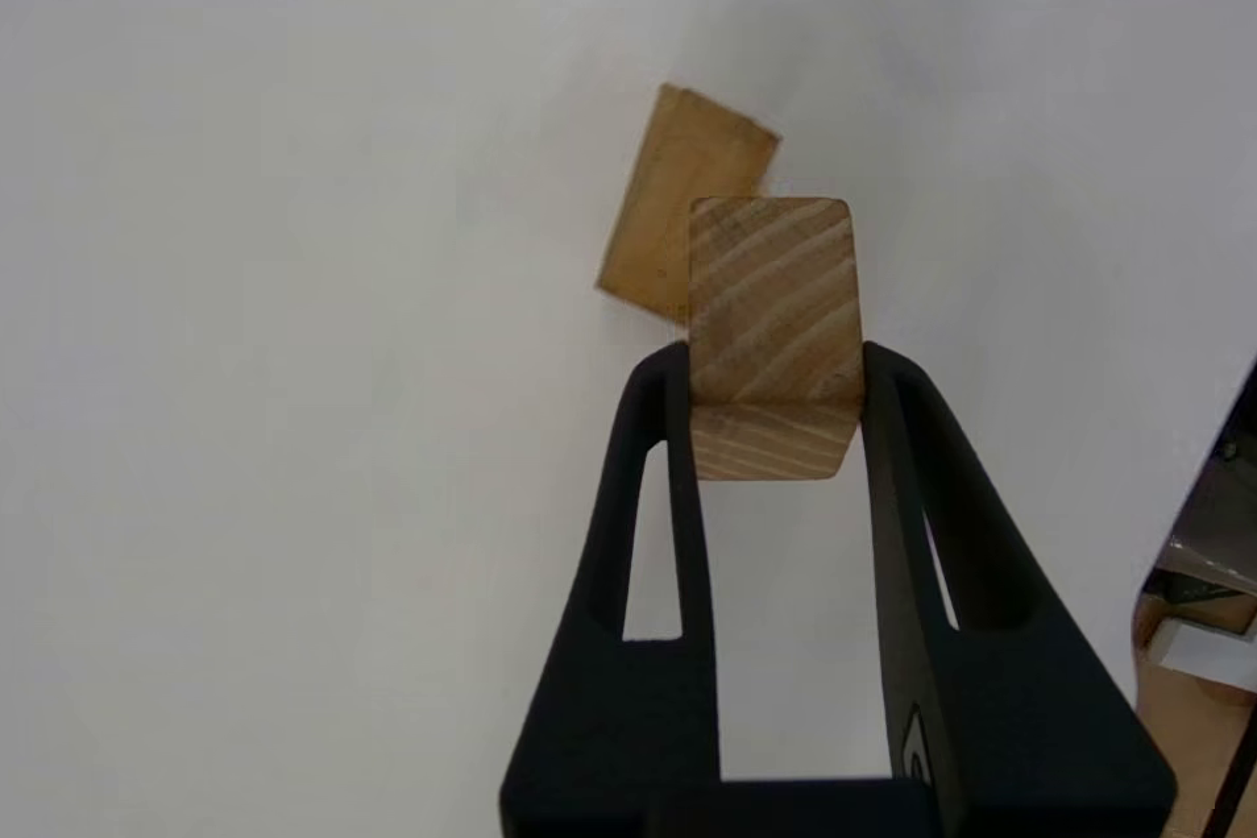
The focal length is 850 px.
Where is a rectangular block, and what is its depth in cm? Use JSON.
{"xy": [772, 320], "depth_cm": 12.2}
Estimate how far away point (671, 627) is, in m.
0.320
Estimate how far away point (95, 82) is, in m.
0.254
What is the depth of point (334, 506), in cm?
30.0
